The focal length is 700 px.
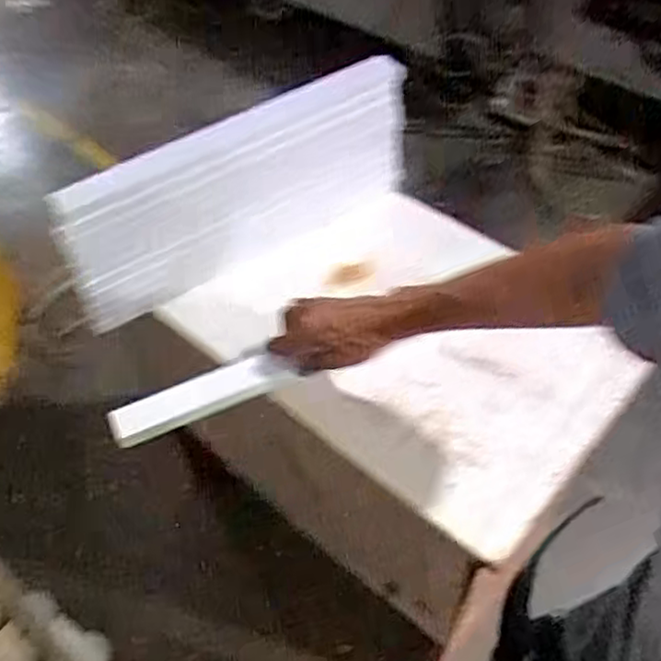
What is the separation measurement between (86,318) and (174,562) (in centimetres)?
43.1

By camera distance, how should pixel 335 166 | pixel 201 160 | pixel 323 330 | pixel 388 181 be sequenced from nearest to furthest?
1. pixel 323 330
2. pixel 201 160
3. pixel 335 166
4. pixel 388 181

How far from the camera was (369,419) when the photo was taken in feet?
2.486

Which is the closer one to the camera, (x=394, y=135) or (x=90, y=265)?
(x=90, y=265)

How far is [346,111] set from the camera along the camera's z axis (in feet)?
2.878

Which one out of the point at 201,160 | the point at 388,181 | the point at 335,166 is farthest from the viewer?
the point at 388,181

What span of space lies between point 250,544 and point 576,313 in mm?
708

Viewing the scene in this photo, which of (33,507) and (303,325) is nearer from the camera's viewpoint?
(303,325)

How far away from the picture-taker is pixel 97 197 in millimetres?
739

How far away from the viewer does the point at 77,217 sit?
748 millimetres

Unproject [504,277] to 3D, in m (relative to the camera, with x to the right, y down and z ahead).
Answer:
(0.152, -0.046, 0.608)

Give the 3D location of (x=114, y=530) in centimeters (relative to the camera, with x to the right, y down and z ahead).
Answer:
(-30.7, 28.5, 98.8)

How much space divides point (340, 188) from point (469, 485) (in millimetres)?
439

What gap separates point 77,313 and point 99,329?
3.6cm

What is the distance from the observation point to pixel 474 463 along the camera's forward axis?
723 millimetres

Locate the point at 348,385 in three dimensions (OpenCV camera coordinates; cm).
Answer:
(2.0, 6.1, 77.5)

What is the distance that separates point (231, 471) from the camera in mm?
1016

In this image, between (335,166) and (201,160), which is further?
(335,166)

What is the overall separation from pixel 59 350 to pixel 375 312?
1.492 ft

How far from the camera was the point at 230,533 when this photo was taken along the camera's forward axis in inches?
42.37

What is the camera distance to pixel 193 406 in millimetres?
720

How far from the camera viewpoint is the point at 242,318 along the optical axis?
3.180 feet
